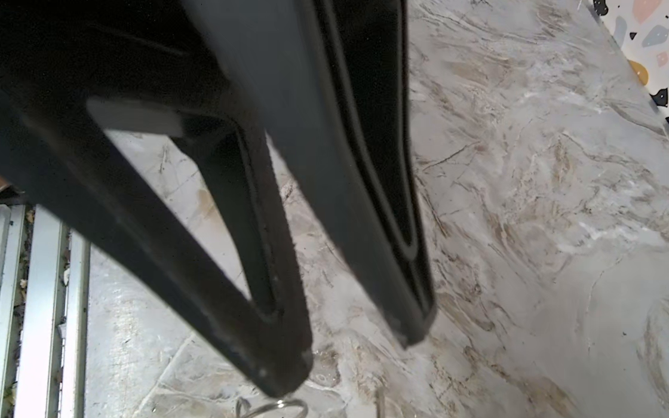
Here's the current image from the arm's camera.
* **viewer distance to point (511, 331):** 14.3 inches
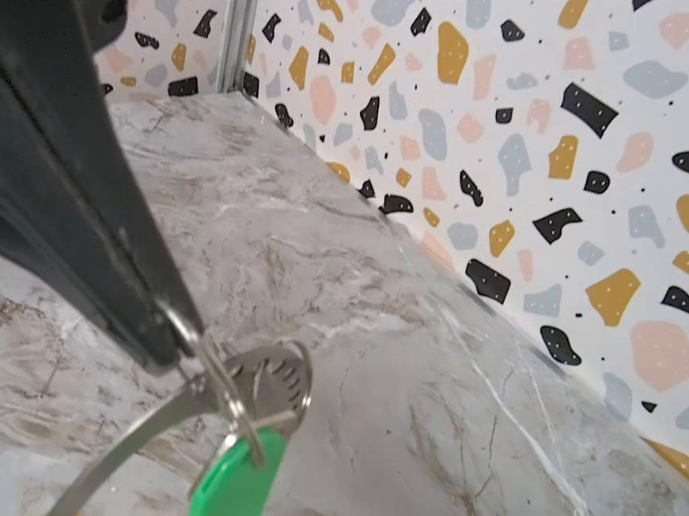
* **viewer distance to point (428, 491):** 16.5 inches
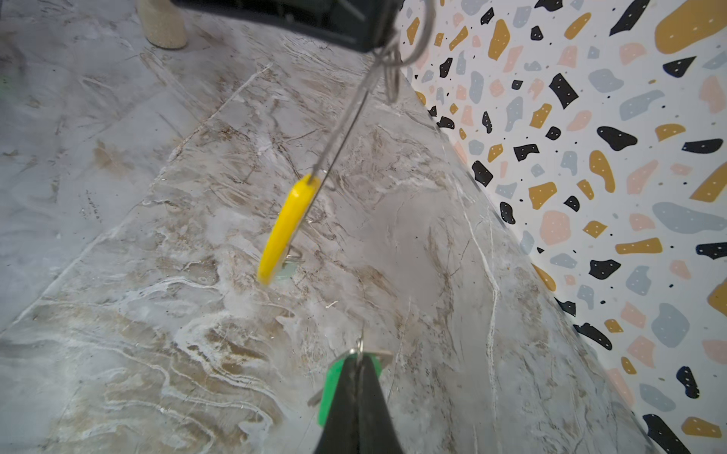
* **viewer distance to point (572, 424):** 14.1 inches
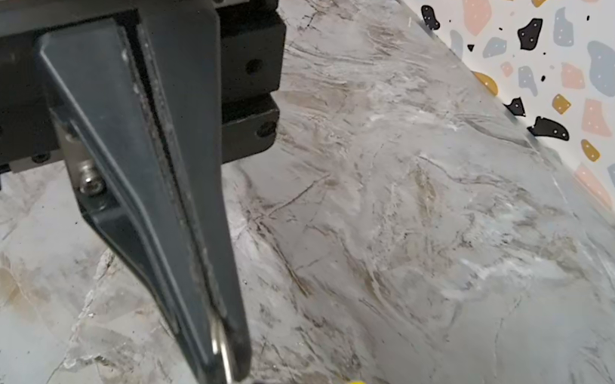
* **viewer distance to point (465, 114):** 26.9 inches
